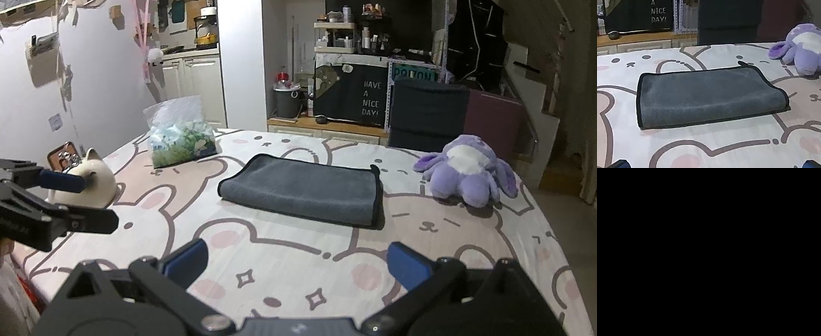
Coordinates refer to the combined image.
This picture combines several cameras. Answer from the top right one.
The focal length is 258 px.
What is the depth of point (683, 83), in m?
0.579
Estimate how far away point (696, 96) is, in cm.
53.1
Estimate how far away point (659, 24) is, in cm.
220.5
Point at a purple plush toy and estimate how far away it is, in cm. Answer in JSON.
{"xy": [812, 54], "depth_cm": 63.5}
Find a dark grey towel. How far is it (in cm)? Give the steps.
Pixel: (708, 97)
Edge pixels: (636, 103), (775, 86)
Size in the image = √((775 - 636)² + (103 - 86)²) = 140 px
Actual size ≈ 30.4 cm
Depth = focal length · actual size / size in the image = 258 · 30.4 / 140 = 56.0 cm
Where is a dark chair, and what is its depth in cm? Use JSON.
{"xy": [731, 13], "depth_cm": 135.3}
